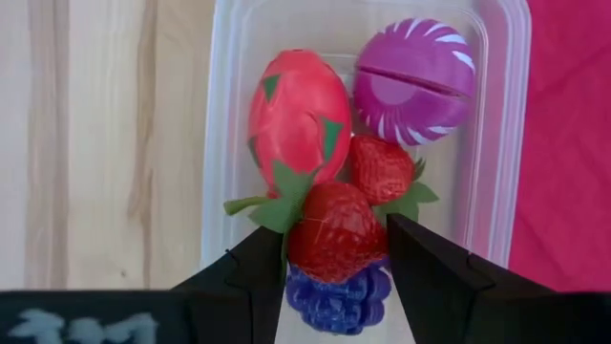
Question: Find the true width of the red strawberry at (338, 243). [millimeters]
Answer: Around 30 millimeters.

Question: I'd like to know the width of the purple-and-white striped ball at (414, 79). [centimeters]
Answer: Around 5.0 centimeters.

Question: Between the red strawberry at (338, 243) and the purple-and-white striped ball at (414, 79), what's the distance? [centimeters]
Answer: Around 7.9 centimeters.

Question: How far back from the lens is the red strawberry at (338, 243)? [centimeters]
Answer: Around 9.0 centimeters.

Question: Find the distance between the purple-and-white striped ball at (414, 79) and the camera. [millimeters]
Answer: Around 128 millimeters.

